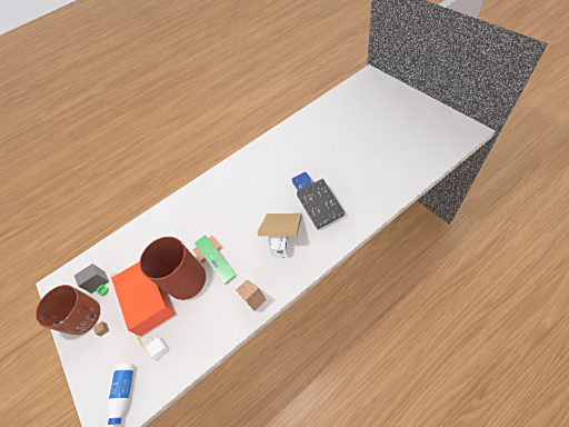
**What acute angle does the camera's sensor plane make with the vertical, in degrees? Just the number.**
56

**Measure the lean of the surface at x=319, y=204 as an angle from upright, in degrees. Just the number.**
76

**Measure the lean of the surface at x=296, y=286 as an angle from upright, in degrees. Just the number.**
89

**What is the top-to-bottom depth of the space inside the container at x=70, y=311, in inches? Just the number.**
4.4

